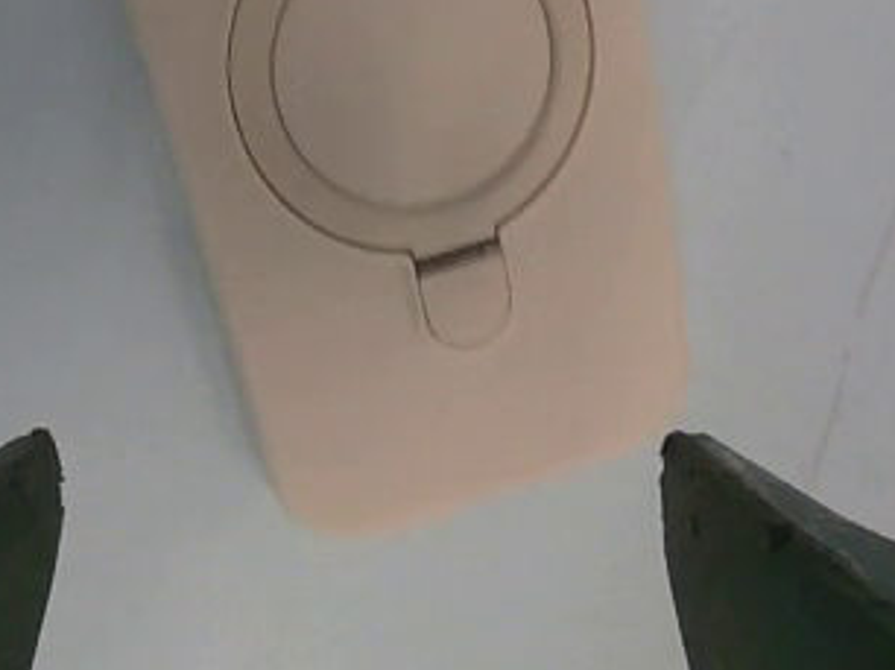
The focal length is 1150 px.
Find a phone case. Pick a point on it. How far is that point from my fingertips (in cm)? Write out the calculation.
Where the fingertips would meet: pixel (355, 464), depth ~ 14.9 cm
Phone case: pixel (405, 378), depth ~ 18.9 cm
Forward = object depth - fingertip depth = 18.9 - 14.9 = 4.0 cm
Right of the fingertips ~ 0.8 cm
Down from the fingertips ~ -0.9 cm
Distance = sqrt(forward**2 + right**2 + down**2) = sqrt(4.0**2 + 0.8**2 + (-0.9)**2) = 4.2 cm
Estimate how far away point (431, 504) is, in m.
0.20
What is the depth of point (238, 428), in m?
0.19
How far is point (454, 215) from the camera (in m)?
0.18
